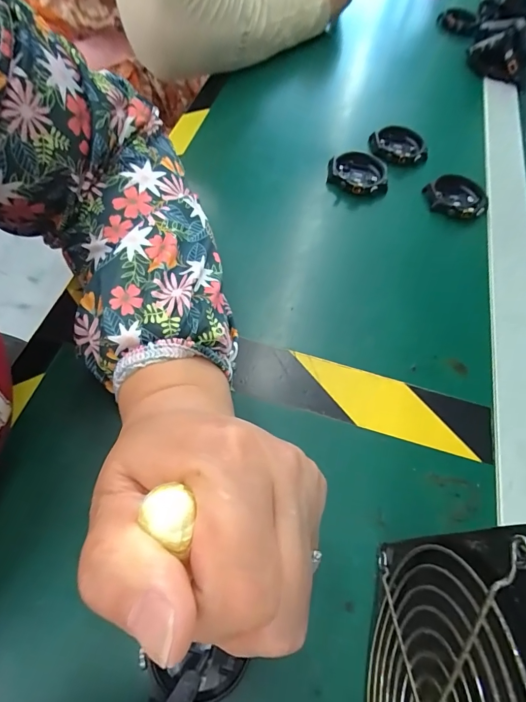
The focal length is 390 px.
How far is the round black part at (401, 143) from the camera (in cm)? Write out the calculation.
Edge pixels: (368, 146), (426, 147)
Real size ≈ 6.0 cm
Apparent size = √((426 − 368)² + (147 − 146)²) = 58 px
Depth = focal length × real size ÷ apparent size = 390 × 6.0 ÷ 58 = 40.3 cm
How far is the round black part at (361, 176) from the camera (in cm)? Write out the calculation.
Edge pixels: (326, 176), (387, 176)
Real size ≈ 5.8 cm
Apparent size = 387 − 326 = 61 px
Depth = focal length × real size ÷ apparent size = 390 × 5.8 ÷ 61 = 37.1 cm
